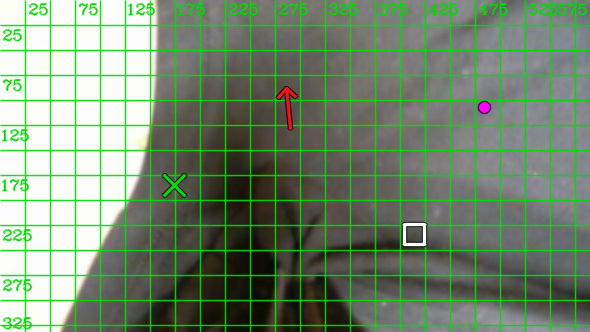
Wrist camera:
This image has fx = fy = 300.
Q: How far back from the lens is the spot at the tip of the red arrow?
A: 123 millimetres.
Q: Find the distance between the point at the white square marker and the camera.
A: Approximately 132 millimetres.
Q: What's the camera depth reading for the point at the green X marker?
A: Looks like 125 millimetres.
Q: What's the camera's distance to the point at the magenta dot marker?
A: About 130 millimetres from the camera.
